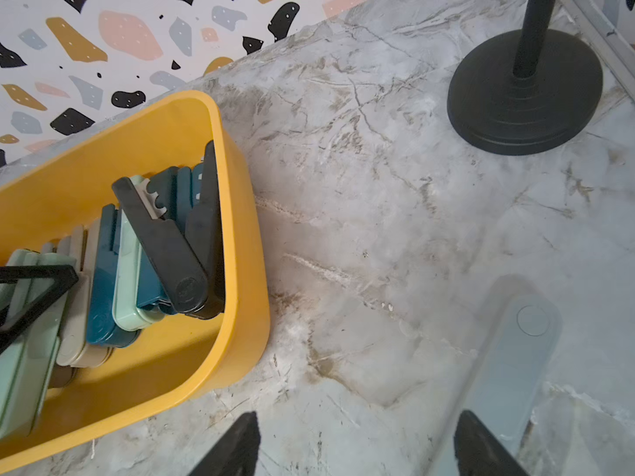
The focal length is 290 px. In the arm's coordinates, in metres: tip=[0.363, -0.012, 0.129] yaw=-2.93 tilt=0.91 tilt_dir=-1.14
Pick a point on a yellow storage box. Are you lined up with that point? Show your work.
Yellow storage box: pixel (243, 317)
Where the gripper would land, going straight down: (406, 414)
Error right in the image ≈ -0.088 m
Error up in the image ≈ 0.051 m
Image right, in the arm's axes = (cos(yaw), sin(yaw)) = (cos(-2.93), sin(-2.93)) = (-0.978, -0.210)
Image up, in the arm's axes = (-sin(yaw), cos(yaw)) = (0.210, -0.978)
Move = error right * image right + error up * image up = -0.088 * (-0.978, -0.210) + 0.051 * (0.210, -0.978) = (0.097, -0.031) m
New position = tip + move = (0.363, -0.012) + (0.097, -0.031) = (0.460, -0.043) m
Length of the move = sqrt(0.097^2 + (-0.031)^2) = 0.102 m
Lined up (within 0.02 m)? 0.102 >= 0.02, so no
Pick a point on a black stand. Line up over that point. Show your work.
Black stand: pixel (525, 90)
Where the gripper would land, going straight down: (406, 414)
Error right in the image ≈ 0.110 m
Error up in the image ≈ 0.215 m
Image right, in the arm's axes = (cos(yaw), sin(yaw)) = (cos(-2.93), sin(-2.93)) = (-0.978, -0.210)
Image up, in the arm's axes = (-sin(yaw), cos(yaw)) = (0.210, -0.978)
Move = error right * image right + error up * image up = 0.110 * (-0.978, -0.210) + 0.215 * (0.210, -0.978) = (-0.062, -0.233) m
New position = tip + move = (0.363, -0.012) + (-0.062, -0.233) = (0.301, -0.245) m
Length of the move = sqrt((-0.062)^2 + (-0.233)^2) = 0.241 m
Lined up already (within 0.02 m)? 0.241 >= 0.02, so no
